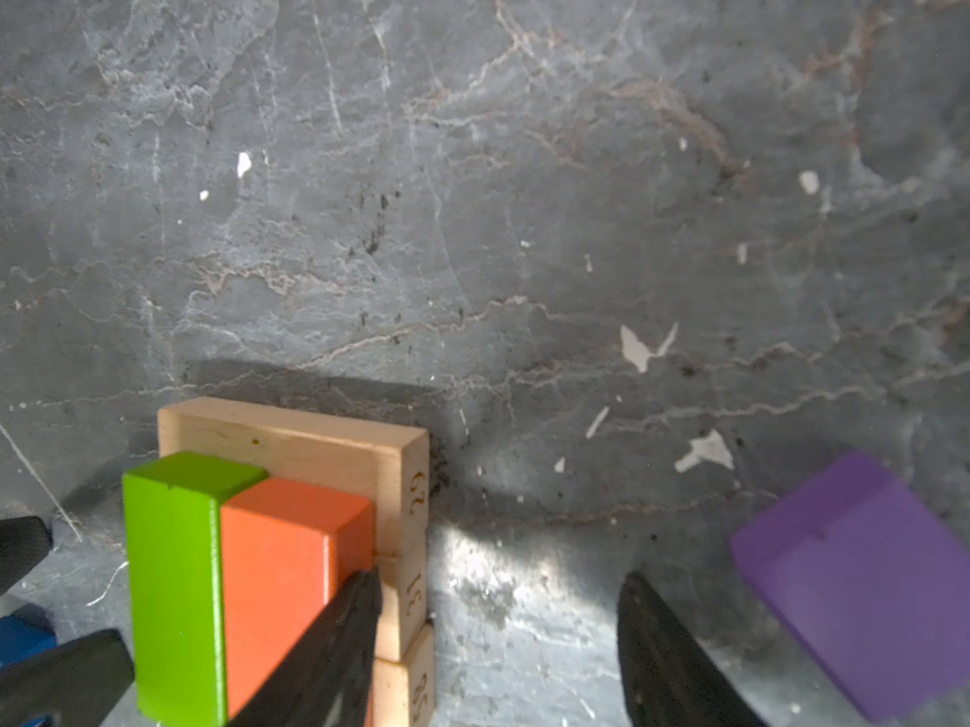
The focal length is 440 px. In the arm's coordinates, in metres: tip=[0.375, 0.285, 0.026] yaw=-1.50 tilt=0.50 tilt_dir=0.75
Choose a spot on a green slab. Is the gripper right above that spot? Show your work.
Green slab: pixel (177, 490)
Spot straight below the gripper: (511, 558)
Offset right in the picture ≈ -0.068 m
Offset up in the picture ≈ 0.020 m
Picture right, in the arm's axes = (cos(yaw), sin(yaw)) = (cos(-1.50), sin(-1.50)) = (0.071, -0.997)
Picture up, in the arm's axes = (-sin(yaw), cos(yaw)) = (0.997, 0.071)
Move = offset right × picture right + offset up × picture up = -0.068 × (0.071, -0.997) + 0.020 × (0.997, 0.071) = (0.015, 0.069) m
Target = tip + move = (0.375, 0.285) + (0.015, 0.069) = (0.390, 0.354) m
Length of the move = √(0.015² + 0.069²) = 0.071 m
Lined up (within 0.02 m)? 0.071 ≥ 0.02, so no
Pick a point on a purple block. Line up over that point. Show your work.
Purple block: pixel (907, 623)
Spot straight below the gripper: (511, 558)
Offset right in the picture ≈ 0.071 m
Offset up in the picture ≈ 0.010 m, ignoring height (the point only appears below the landing spot because of the viewpoint)
Picture right, in the arm's axes = (cos(yaw), sin(yaw)) = (cos(-1.50), sin(-1.50)) = (0.071, -0.997)
Picture up, in the arm's axes = (-sin(yaw), cos(yaw)) = (0.997, 0.071)
Move = offset right × picture right + offset up × picture up = 0.071 × (0.071, -0.997) + 0.010 × (0.997, 0.071) = (0.015, -0.070) m
Target = tip + move = (0.375, 0.285) + (0.015, -0.070) = (0.390, 0.215) m
Length of the move = √(0.015² + (-0.070)²) = 0.072 m
Lined up to begin with (within 0.02 m)? 0.072 ≥ 0.02, so no
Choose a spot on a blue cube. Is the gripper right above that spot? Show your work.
Blue cube: pixel (10, 640)
Spot straight below the gripper: (511, 558)
Offset right in the picture ≈ -0.195 m
Offset up in the picture ≈ -0.060 m
Picture right, in the arm's axes = (cos(yaw), sin(yaw)) = (cos(-1.50), sin(-1.50)) = (0.071, -0.997)
Picture up, in the arm's axes = (-sin(yaw), cos(yaw)) = (0.997, 0.071)
Move = offset right × picture right + offset up × picture up = -0.195 × (0.071, -0.997) + (-0.060) × (0.997, 0.071) = (-0.074, 0.190) m
Target = tip + move = (0.375, 0.285) + (-0.074, 0.190) = (0.301, 0.475) m
Length of the move = √((-0.074)² + 0.190²) = 0.204 m
Lined up (within 0.02 m)? 0.204 ≥ 0.02, so no
